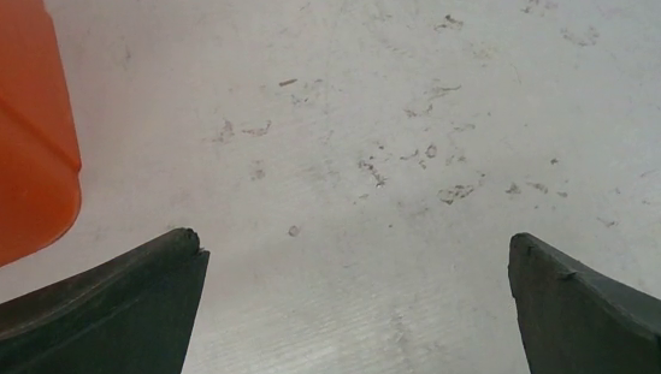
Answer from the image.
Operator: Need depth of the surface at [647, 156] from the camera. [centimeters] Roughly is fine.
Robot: 31 cm
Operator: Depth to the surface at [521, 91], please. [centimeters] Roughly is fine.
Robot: 34 cm
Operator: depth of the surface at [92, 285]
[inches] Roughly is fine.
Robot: 4 in
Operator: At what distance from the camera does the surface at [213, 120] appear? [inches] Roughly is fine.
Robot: 14 in
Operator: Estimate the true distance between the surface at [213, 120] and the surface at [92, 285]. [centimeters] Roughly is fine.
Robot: 27 cm
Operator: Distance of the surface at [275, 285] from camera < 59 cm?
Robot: yep
